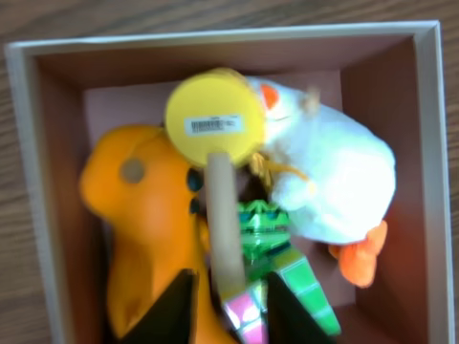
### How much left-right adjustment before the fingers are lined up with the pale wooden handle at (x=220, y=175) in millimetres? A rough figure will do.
5 to the left

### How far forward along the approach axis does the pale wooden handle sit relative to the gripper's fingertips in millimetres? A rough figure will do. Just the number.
76

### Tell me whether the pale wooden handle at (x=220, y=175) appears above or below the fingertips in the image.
above

